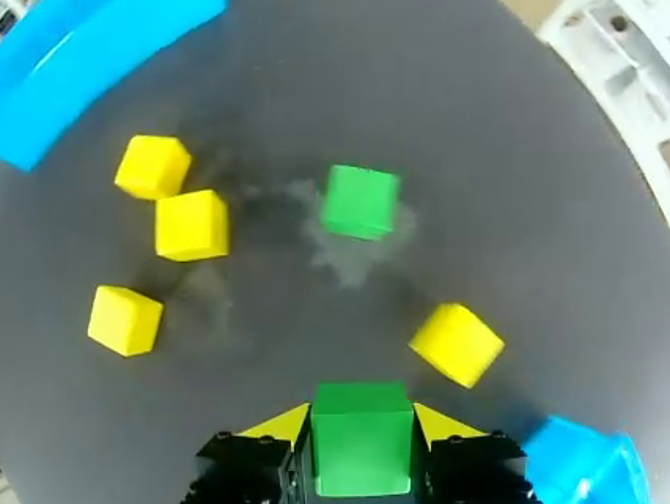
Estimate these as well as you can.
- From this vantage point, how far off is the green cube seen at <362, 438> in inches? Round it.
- 3 inches
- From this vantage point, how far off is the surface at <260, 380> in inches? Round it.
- 7 inches
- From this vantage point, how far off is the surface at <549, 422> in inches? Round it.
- 6 inches
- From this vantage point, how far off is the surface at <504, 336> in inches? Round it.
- 7 inches
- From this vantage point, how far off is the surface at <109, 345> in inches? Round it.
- 6 inches
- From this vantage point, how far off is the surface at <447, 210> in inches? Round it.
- 7 inches
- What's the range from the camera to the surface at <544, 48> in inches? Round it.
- 8 inches
